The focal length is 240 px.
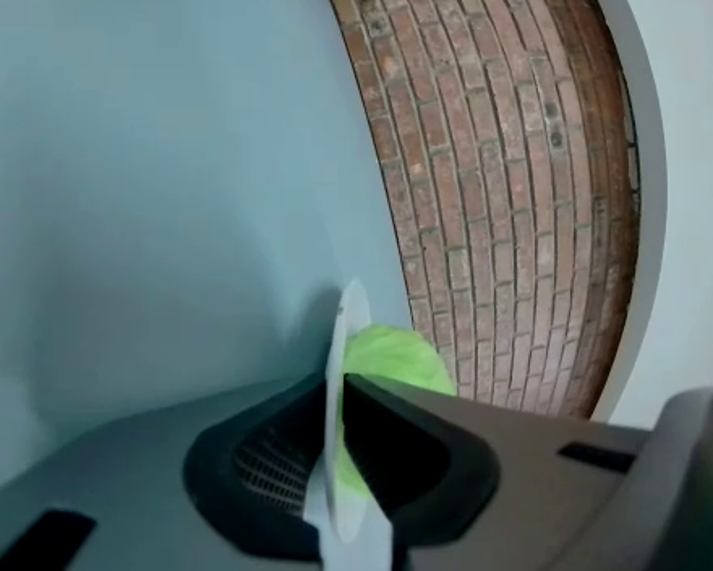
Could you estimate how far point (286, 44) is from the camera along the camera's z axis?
15.1 centimetres

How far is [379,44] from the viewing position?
396mm

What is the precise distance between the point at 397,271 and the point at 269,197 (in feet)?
1.49

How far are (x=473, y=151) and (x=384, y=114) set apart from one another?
217 millimetres

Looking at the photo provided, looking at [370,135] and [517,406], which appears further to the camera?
[517,406]

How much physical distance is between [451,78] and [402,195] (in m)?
0.29

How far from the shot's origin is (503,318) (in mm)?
634

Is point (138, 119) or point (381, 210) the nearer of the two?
point (138, 119)

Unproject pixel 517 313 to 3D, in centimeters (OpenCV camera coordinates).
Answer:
(44.5, 8.5, 62.0)

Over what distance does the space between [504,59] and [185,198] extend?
0.67 meters

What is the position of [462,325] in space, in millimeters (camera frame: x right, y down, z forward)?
(297, 114, 665)

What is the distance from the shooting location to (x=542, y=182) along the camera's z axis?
0.47 m

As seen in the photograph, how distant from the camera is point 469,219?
541mm

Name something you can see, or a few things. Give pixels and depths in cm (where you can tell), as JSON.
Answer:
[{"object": "vegetable", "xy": [397, 357]}, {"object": "bench", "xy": [62, 174]}, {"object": "wall", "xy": [499, 140], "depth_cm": 45.0}, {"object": "plate", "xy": [336, 407]}]

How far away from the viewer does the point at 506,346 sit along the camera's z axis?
2.198ft

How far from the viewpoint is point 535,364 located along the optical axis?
67.9cm

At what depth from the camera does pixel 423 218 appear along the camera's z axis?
22.03 inches

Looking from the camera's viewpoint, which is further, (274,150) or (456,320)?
(456,320)
